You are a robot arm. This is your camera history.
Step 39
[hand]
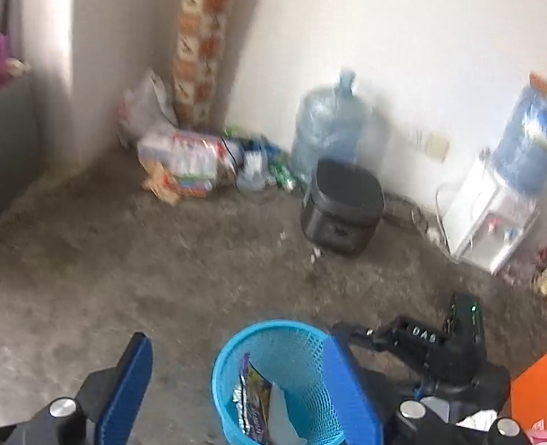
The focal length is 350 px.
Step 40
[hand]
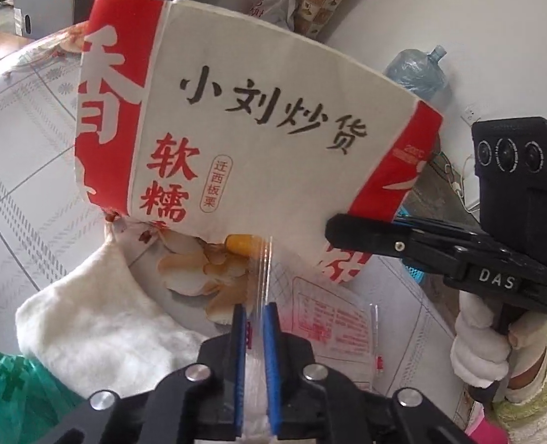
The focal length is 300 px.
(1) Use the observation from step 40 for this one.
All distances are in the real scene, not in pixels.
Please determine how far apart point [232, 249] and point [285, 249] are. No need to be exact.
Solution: I'd say 3 cm.
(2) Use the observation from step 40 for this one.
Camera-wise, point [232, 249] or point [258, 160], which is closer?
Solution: The nearer one is point [258, 160].
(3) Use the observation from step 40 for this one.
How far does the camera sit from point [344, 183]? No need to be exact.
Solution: Somewhere near 17 cm.
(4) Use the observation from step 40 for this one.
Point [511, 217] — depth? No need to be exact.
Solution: It's roughly 17 cm from the lens.
